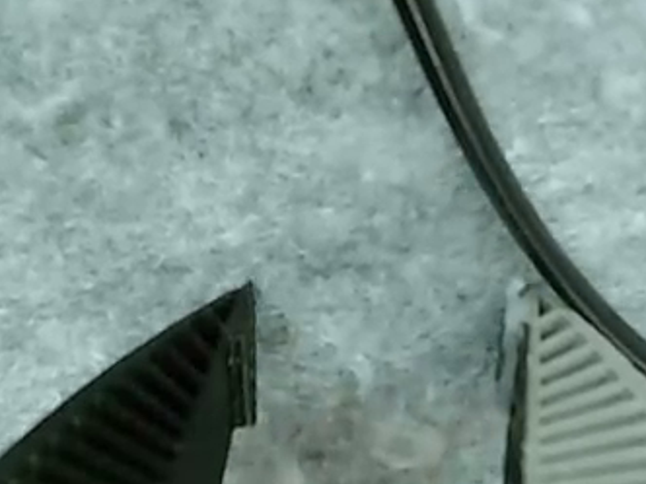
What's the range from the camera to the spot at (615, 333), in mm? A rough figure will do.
Roughly 123 mm.
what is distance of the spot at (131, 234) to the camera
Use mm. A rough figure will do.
118 mm.
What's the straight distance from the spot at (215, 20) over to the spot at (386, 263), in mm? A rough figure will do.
~40 mm
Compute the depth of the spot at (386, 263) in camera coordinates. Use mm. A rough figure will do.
I'd say 120 mm.
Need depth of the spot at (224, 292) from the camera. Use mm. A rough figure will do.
It's roughly 123 mm from the lens.
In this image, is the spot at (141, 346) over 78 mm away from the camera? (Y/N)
Y
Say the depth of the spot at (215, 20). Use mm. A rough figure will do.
The spot at (215, 20) sits about 103 mm away.
